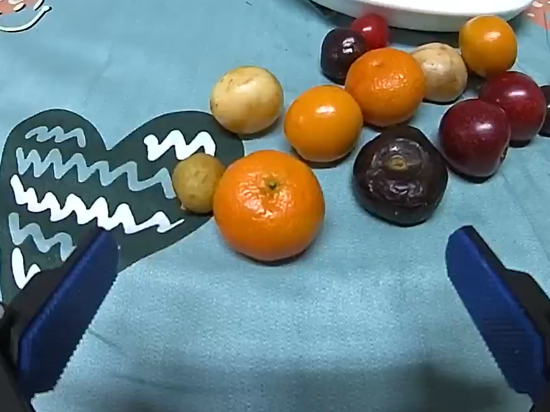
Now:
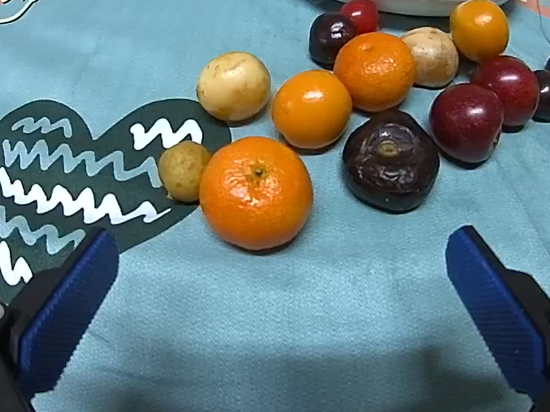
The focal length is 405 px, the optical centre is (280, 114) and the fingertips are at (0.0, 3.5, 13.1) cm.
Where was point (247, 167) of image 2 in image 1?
[261, 180]
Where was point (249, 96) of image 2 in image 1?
[262, 110]
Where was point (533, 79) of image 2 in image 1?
[539, 95]
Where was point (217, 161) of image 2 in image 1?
[231, 174]
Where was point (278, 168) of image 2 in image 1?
[290, 182]
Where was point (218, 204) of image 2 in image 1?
[232, 216]
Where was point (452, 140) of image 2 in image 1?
[460, 155]
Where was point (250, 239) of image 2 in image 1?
[262, 250]
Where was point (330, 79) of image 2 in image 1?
[341, 94]
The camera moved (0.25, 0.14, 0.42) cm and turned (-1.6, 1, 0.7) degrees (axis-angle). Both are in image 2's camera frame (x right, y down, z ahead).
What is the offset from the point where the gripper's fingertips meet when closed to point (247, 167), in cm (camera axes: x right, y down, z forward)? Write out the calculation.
Match in image 1: (261, 180)
Lens distortion: small
Without the rotation = (261, 180) rotated by (1.6, -1, -0.7) degrees = (255, 169)
Shift in x = 255 - 247 = 8 px, too small to triangulate
Depth ≈ 15.0 cm
Right of the camera = (x - centre x) · depth / focal length = (247 - 280) · 15.0 / 405 = -1.2 cm
Down from the camera = (y - centre y) · depth / focal length = (167 - 114) · 15.0 / 405 = 2.0 cm
Offset = (right, down, depth) - fingertips = (-1.2, 2.0, 15.0) - (0.0, 3.5, 13.1) = (-1.2, -1.5, 1.9) cm
If I closed now, would that point be between the fingertips? no
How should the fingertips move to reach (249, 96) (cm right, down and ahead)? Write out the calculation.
Match in image 1: (262, 110)
Lens distortion: small
Without the rotation = (262, 110) rotated by (1.6, -1, -0.7) degrees = (255, 99)
Shift in x = 255 - 249 = 6 px, too small to triangulate
Depth ≈ 20.3 cm
Right of the camera = (x - centre x) · depth / focal length = (249 - 280) · 20.3 / 405 = -1.6 cm
Down from the camera = (y - centre y) · depth / focal length = (96 - 114) · 20.3 / 405 = -0.9 cm
Offset = (right, down, depth) - fingertips = (-1.6, -0.9, 20.3) - (0.0, 3.5, 13.1) = (-1.6, -4.4, 7.2) cm
If I closed now, would that point be between the fingertips? no
